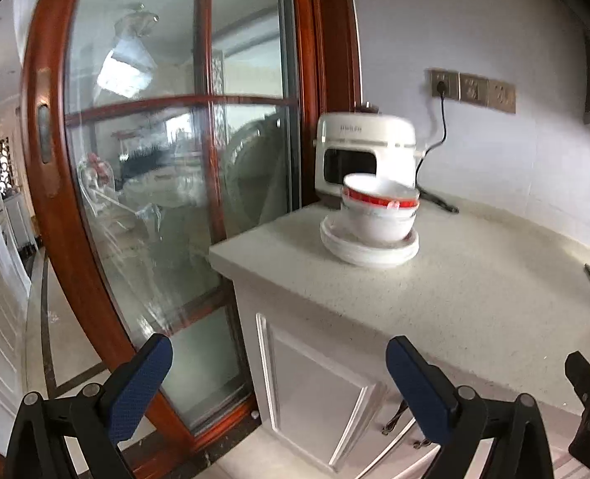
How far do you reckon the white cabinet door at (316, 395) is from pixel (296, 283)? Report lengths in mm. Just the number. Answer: 251
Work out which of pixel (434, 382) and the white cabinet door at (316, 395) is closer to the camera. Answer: pixel (434, 382)
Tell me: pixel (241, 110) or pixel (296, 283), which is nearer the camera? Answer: pixel (296, 283)
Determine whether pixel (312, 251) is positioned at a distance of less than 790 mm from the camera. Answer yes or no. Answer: Yes.
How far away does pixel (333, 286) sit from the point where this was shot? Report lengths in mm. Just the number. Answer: 295
